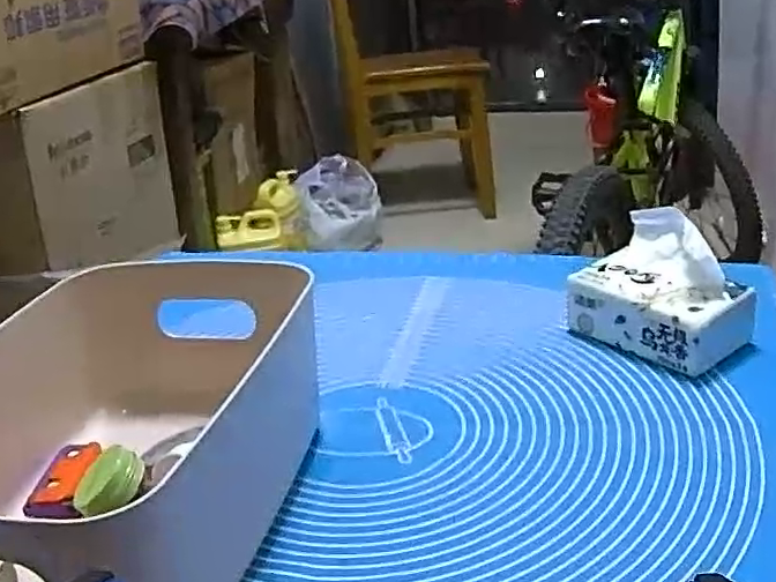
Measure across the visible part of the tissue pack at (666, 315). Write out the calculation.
Physical size ≈ 15.9 cm
Edges: (567, 287), (750, 340)
Apparent size = √((750 - 567)² + (340 - 287)²) = 191 px
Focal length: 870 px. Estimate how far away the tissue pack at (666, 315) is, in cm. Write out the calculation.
Distance = focal length · physical size / apparent size = 870 · 15.9 / 191 = 72.4 cm
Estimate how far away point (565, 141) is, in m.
3.075
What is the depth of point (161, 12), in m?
1.401
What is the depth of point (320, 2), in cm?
230.5
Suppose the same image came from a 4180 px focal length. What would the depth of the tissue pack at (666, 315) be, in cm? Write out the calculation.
Distance = focal length · physical size / apparent size = 4180 · 15.9 / 191 = 348.0 cm
